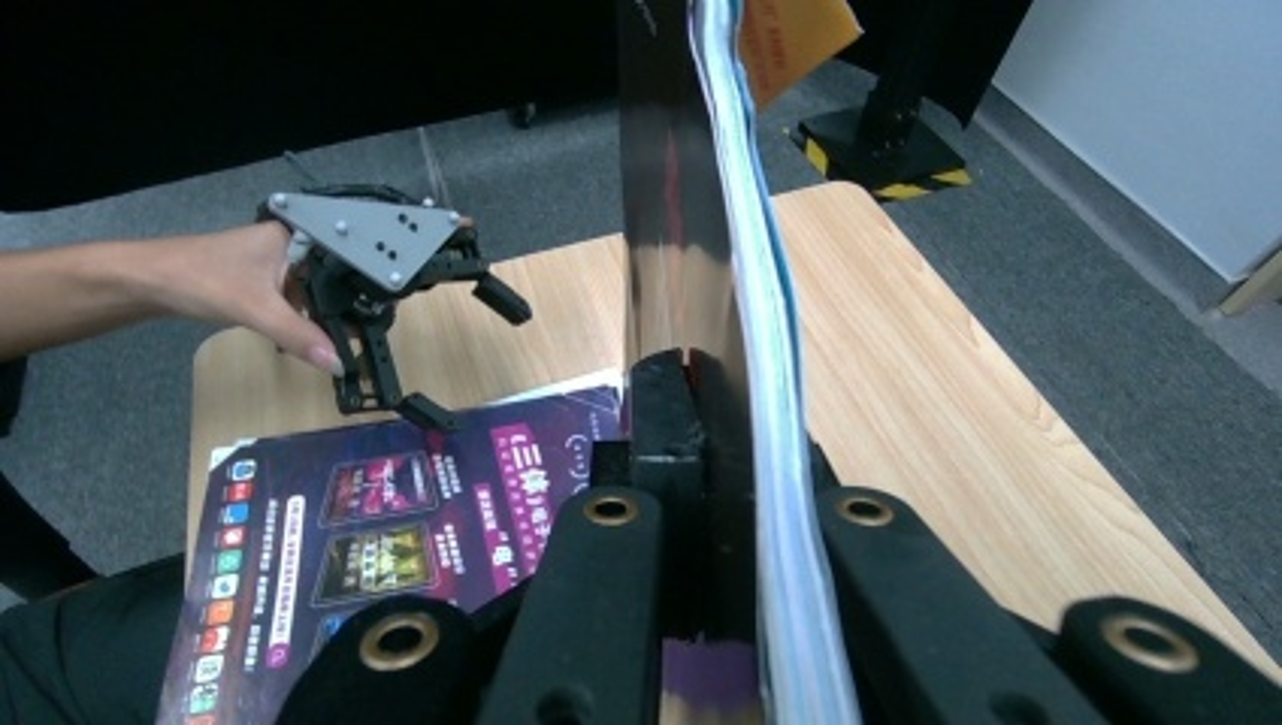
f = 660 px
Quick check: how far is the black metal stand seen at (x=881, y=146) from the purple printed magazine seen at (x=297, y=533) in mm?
1584
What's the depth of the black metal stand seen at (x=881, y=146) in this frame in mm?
1603
